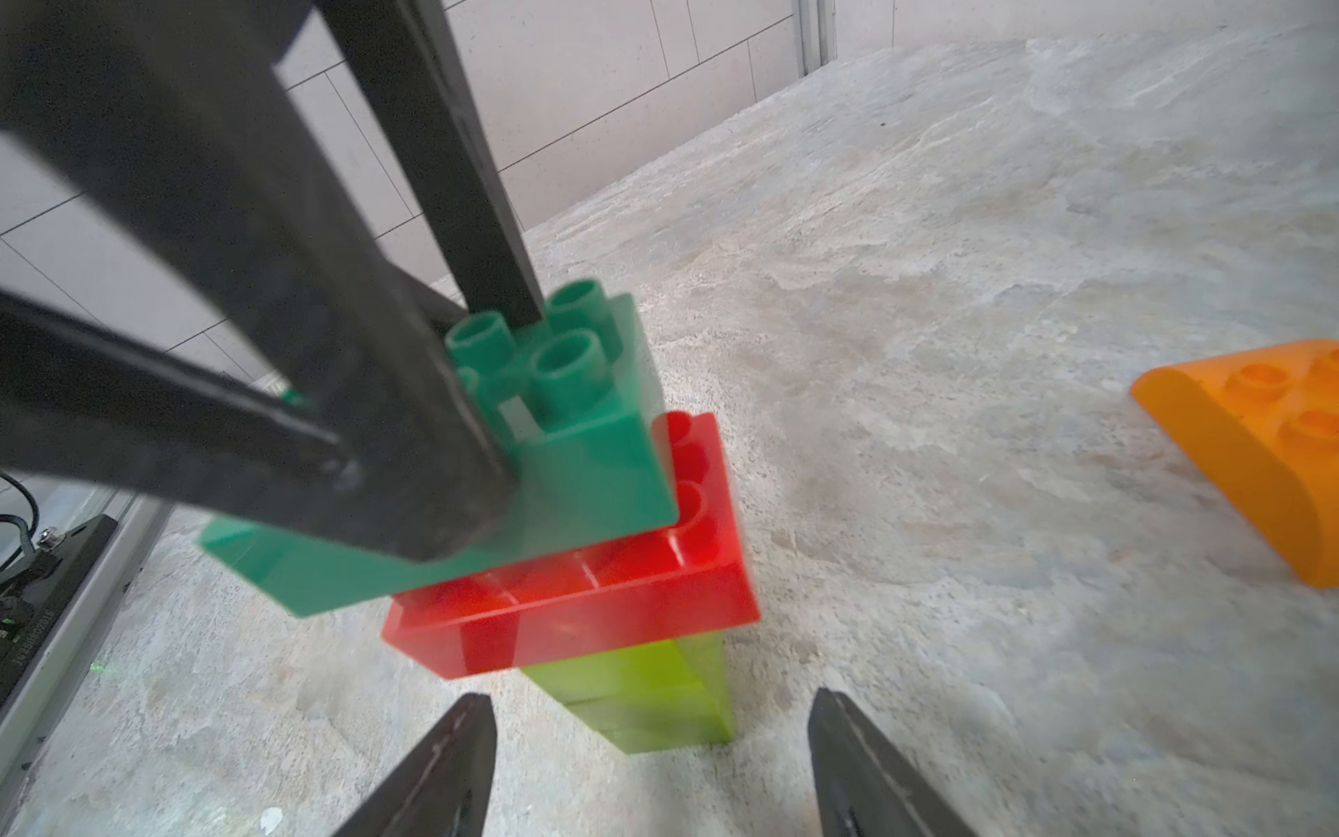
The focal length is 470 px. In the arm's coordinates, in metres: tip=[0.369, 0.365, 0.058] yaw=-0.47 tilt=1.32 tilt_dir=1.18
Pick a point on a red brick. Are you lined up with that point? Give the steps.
Red brick: at (616, 609)
Going straight down, the gripper lands at: (651, 710)
Offset right in the image ≈ 0.005 m (measured parallel to the ground, though from here the point appears left of the landing spot)
Offset up in the image ≈ 0.001 m
Image right, in the arm's axes = (cos(yaw), sin(yaw)) = (cos(-0.47), sin(-0.47)) = (0.892, -0.453)
Image up, in the arm's axes = (-sin(yaw), cos(yaw)) = (0.453, 0.892)
Move = offset right × image right + offset up × image up = 0.005 × (0.892, -0.453) + 0.001 × (0.453, 0.892) = (0.005, -0.001) m
New position = tip + move = (0.369, 0.365) + (0.005, -0.001) = (0.374, 0.364) m
Distance to move = √(0.005² + (-0.001)²) = 0.005 m
Lined up (within 0.02 m)? 0.005 < 0.02, so yes
